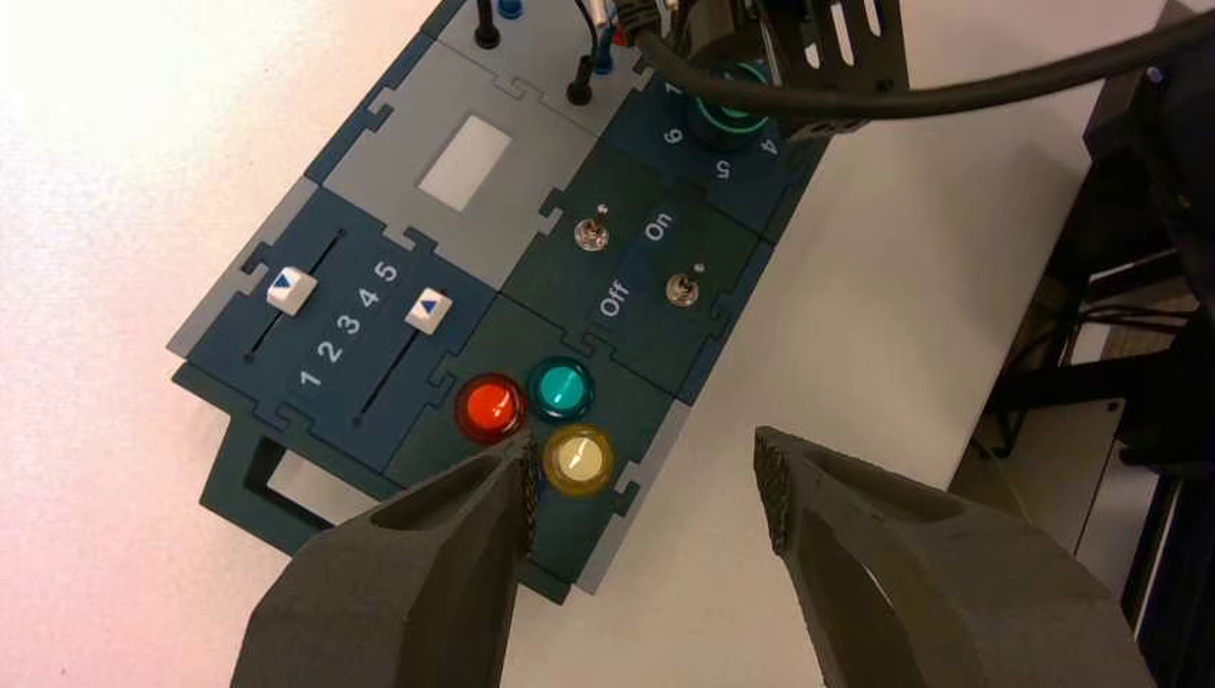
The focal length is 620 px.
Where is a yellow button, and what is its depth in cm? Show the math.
Pixel: (578, 459)
Edge pixels: (578, 424), (578, 496)
Apparent size = 496 - 424 = 72 px
True size ≈ 3.2 cm
Distance from the camera = focal length · true size / apparent size = 620 · 3.2 / 72 = 27.6 cm
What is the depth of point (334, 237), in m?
0.287
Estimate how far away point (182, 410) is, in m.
0.337
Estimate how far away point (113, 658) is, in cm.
31.0
